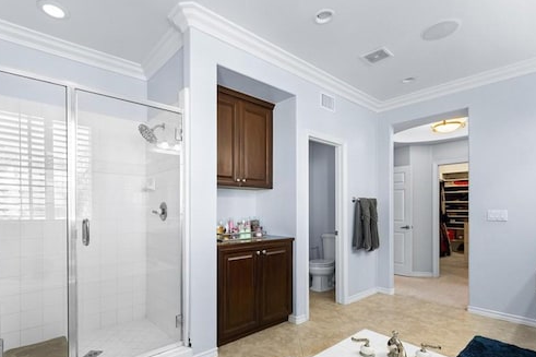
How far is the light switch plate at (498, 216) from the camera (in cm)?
314.5
